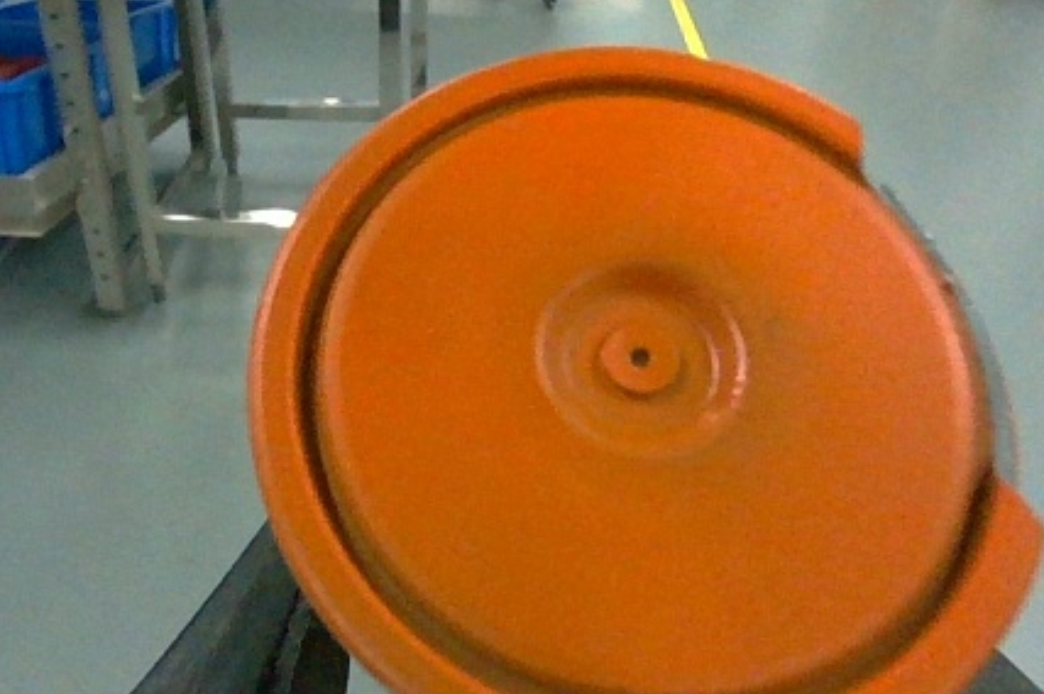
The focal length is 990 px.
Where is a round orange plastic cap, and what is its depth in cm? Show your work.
Position in the image: (627, 421)
Endpoints: (288, 551), (962, 317)
Size in the image = sqrt((962 - 288)^2 + (551 - 317)^2) = 713 px
True size: about 4.8 cm
Distance = focal length * true size / size in the image = 990 * 4.8 / 713 = 6.7 cm
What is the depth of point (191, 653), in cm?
6.8
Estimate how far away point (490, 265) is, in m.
0.07
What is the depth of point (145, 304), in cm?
193.3
